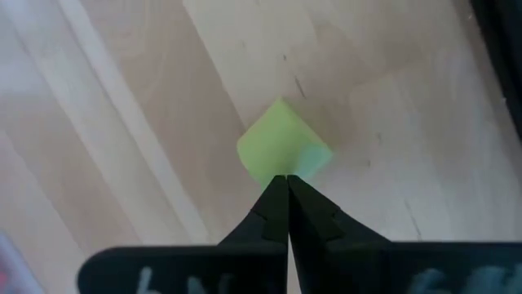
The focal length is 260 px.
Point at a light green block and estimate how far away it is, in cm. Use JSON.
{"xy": [281, 149], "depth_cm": 11.1}
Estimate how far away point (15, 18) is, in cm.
13.6
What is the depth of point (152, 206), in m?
0.147
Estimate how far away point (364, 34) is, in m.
0.103
